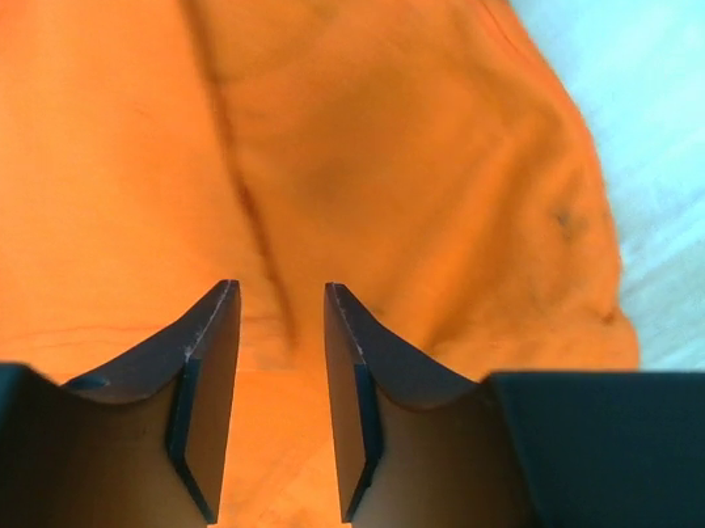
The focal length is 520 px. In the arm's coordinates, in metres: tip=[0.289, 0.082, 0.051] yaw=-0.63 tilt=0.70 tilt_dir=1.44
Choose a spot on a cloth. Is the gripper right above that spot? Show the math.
Cloth: pixel (127, 115)
Spot straight below the gripper: (318, 263)
Gap right in the picture ≈ -0.074 m
Gap up in the picture ≈ 0.049 m
Picture right, in the arm's axes = (cos(yaw), sin(yaw)) = (cos(-0.63), sin(-0.63)) = (0.808, -0.589)
Picture up, in the arm's axes = (-sin(yaw), cos(yaw)) = (0.589, 0.808)
Move = gap right * picture right + gap up * picture up = -0.074 * (0.808, -0.589) + 0.049 * (0.589, 0.808) = (-0.031, 0.083) m
New position = tip + move = (0.289, 0.082) + (-0.031, 0.083) = (0.258, 0.165) m
Distance to move = sqrt((-0.031)^2 + 0.083^2) = 0.089 m
Lined up (within 0.02 m)? 0.089 >= 0.02, so no
